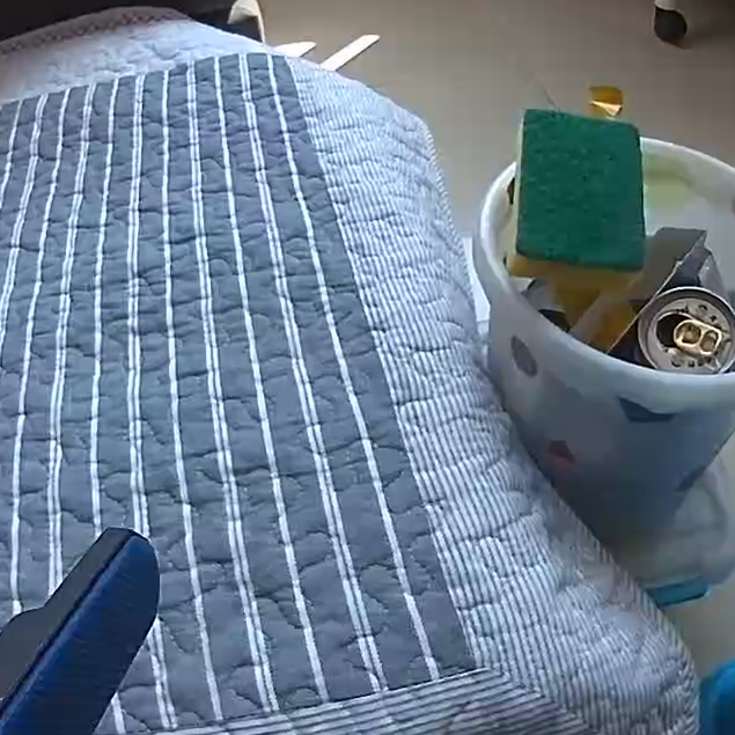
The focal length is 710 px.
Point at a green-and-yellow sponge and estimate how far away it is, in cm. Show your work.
Pixel: (577, 166)
Edge pixels: (515, 194), (642, 206)
Size in pixels = sqrt((642 - 515)^2 + (206 - 194)^2) = 128 px
True size ≈ 5.9 cm
Distance = focal length * true size / size in pixels = 710 * 5.9 / 128 = 32.7 cm
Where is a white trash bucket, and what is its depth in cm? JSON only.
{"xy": [615, 433], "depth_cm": 34.1}
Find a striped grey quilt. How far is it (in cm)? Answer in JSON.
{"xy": [164, 292], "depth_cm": 37.5}
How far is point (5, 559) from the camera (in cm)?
26.3
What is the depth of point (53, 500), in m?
0.285
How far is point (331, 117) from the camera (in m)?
0.479
